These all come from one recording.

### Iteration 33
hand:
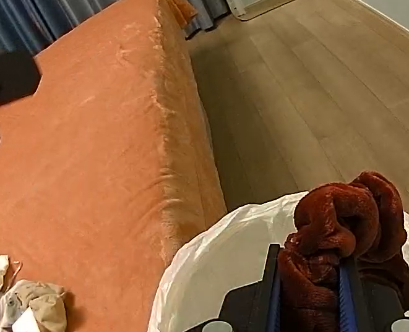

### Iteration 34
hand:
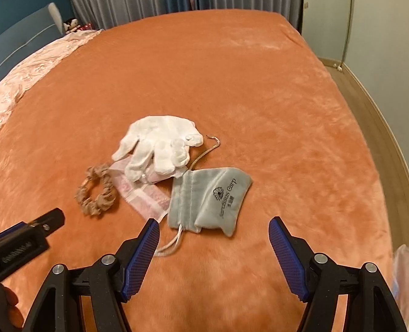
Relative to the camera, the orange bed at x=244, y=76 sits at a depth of 13.6 inches.
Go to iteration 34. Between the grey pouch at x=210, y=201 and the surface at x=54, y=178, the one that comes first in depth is the grey pouch at x=210, y=201.

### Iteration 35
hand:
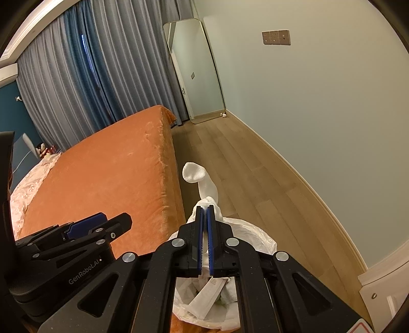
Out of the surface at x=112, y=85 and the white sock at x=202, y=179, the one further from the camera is the surface at x=112, y=85.

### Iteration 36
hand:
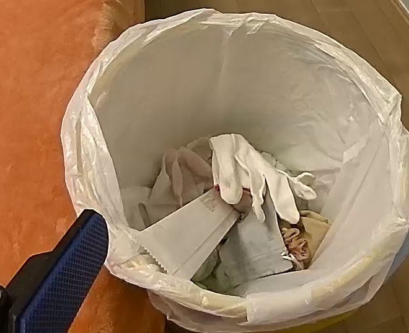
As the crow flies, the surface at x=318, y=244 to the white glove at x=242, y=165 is 4.3 inches.
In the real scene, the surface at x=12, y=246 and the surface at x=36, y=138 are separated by 3.9 inches, point to point.
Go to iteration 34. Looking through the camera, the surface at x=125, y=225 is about 7.8 inches away.
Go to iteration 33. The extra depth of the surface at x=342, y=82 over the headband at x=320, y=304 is 44.8 inches.
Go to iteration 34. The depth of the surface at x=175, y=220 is 7.4 inches.
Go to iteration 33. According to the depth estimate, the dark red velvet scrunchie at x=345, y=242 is 4.1 inches from the camera.
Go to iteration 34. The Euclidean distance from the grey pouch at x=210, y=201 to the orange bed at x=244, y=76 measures 11.0 inches.
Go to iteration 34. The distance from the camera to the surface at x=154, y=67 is 16.5 inches.
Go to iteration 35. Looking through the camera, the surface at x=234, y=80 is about 55.6 inches away.
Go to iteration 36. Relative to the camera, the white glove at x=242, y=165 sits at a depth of 14.4 inches.
